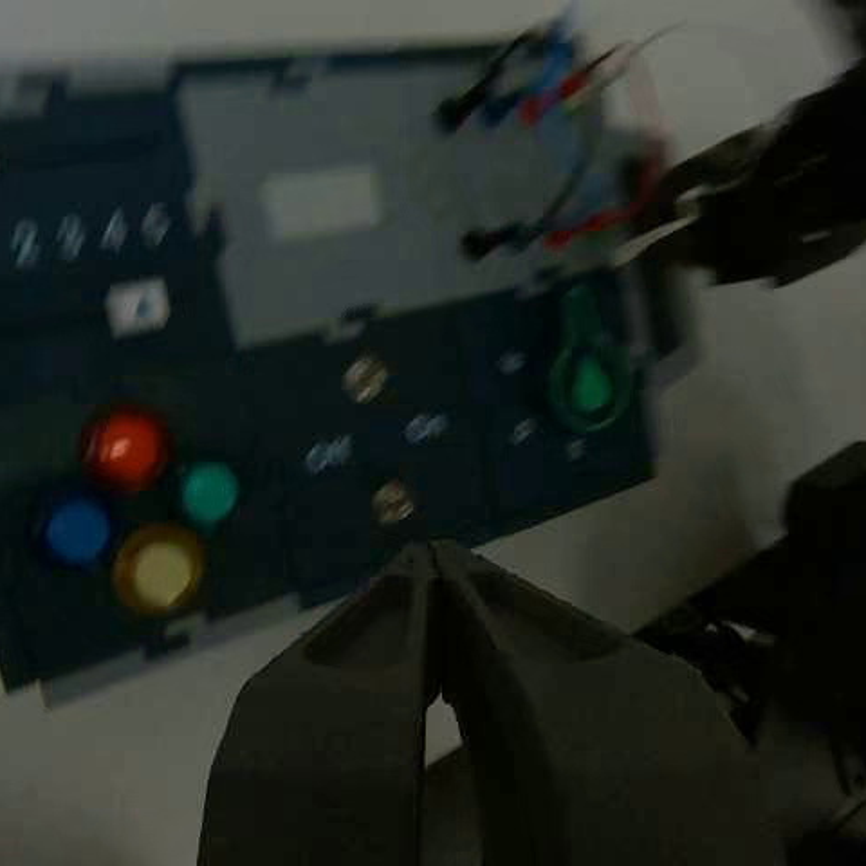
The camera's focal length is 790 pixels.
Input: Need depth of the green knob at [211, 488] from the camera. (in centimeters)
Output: 28.7
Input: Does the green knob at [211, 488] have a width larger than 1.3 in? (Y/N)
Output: N
